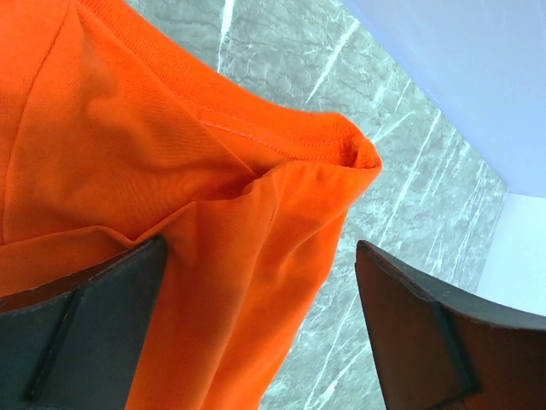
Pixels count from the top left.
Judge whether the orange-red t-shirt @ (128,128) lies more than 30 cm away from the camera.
nope

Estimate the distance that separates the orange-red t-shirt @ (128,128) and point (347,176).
11 cm

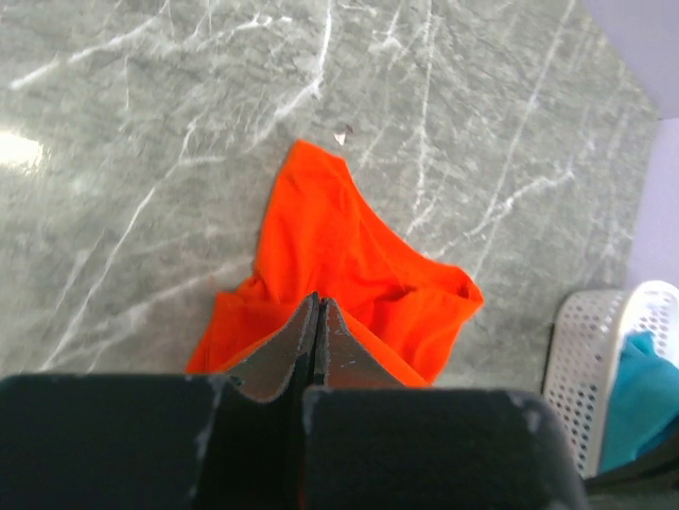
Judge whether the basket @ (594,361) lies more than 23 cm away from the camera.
yep

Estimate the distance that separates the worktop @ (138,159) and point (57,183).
4 cm

